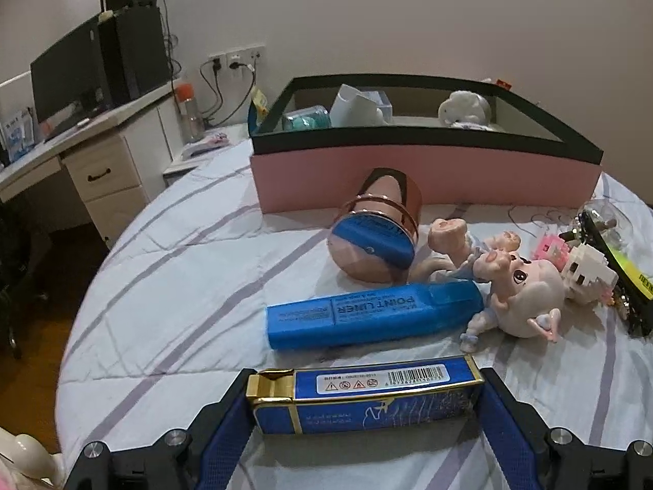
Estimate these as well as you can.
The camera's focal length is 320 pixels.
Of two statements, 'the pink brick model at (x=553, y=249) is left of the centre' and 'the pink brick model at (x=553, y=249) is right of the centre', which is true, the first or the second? the second
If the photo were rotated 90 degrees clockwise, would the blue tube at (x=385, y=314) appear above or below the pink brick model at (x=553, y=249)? above
